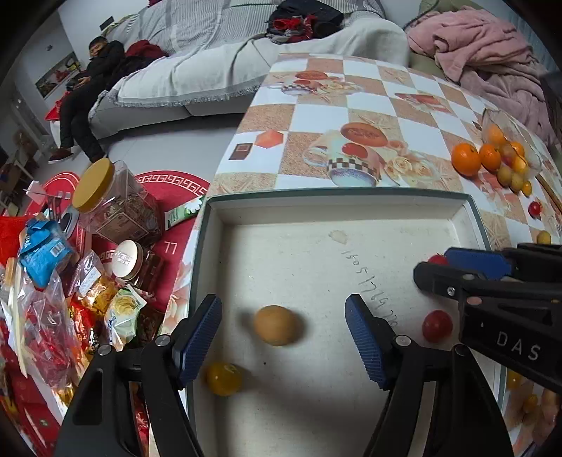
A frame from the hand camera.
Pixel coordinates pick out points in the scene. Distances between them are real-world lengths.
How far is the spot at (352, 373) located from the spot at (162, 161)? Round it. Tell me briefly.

Straight line: 131 centimetres.

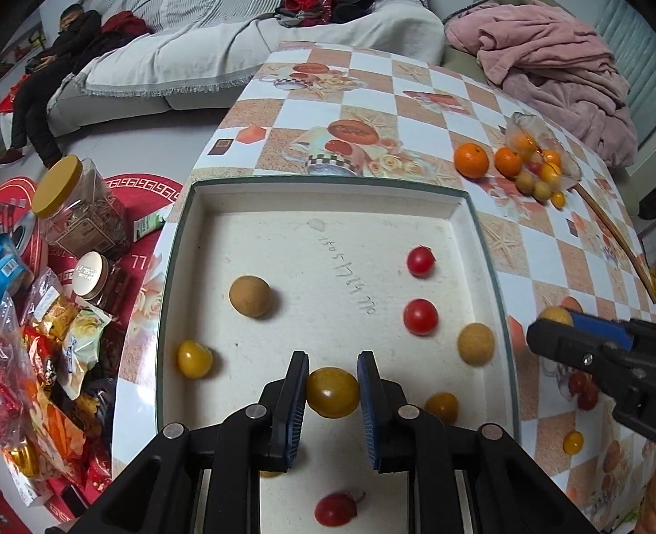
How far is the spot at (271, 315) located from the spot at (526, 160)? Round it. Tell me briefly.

Straight line: 35 centimetres.

